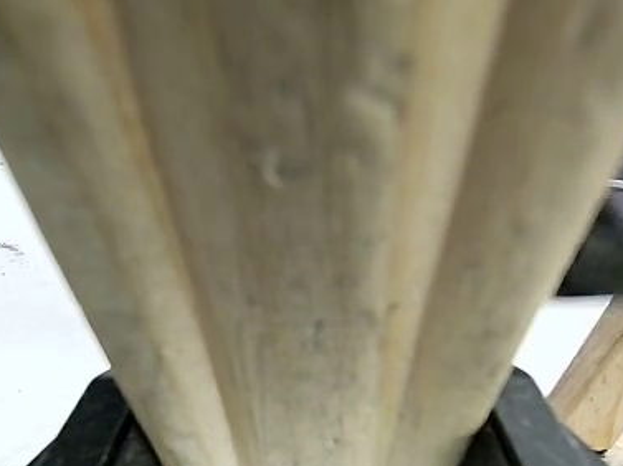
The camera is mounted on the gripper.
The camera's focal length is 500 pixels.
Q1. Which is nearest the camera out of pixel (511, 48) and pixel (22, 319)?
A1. Pixel (511, 48).

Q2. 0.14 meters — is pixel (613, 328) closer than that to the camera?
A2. No.

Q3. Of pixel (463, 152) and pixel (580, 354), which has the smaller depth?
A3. Pixel (463, 152).

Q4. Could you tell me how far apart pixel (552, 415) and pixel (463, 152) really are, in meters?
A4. 0.04 meters.

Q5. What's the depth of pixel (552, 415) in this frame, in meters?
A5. 0.06 meters.

